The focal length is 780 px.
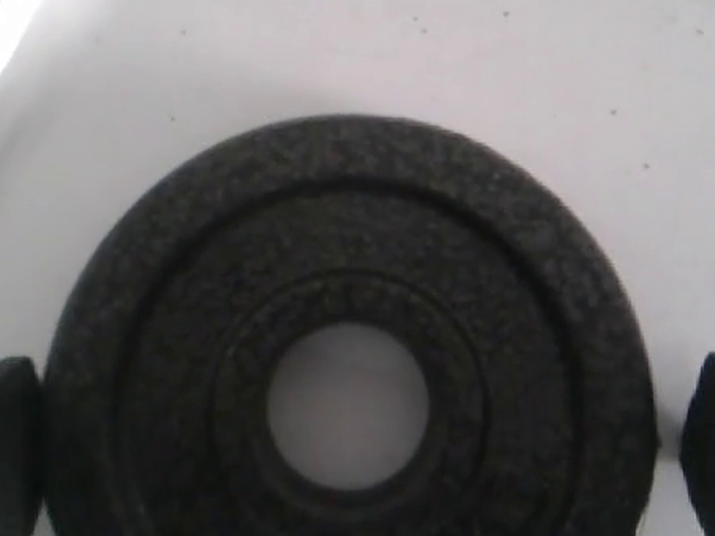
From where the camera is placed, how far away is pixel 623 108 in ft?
0.417

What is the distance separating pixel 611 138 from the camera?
0.417ft

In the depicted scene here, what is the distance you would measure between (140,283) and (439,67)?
5.9 cm

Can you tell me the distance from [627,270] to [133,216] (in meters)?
0.077

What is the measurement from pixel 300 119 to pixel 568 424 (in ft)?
0.192

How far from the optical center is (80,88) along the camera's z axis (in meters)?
0.128

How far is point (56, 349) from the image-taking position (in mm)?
114

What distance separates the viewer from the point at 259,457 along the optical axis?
0.114 metres

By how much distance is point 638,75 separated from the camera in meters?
0.127

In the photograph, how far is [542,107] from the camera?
12.7 cm

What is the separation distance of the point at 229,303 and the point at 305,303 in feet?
0.036

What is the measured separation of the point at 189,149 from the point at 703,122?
0.277 feet

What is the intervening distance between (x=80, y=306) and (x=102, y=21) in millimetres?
49

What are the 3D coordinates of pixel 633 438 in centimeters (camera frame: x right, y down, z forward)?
(3.8, 2.4, 11.1)

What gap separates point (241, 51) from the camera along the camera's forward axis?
0.421 feet

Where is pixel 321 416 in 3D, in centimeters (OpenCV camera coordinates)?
(-0.6, 2.3, 12.6)

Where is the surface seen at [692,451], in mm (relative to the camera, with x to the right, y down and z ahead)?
(51, 27, 121)

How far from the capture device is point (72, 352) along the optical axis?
0.370ft
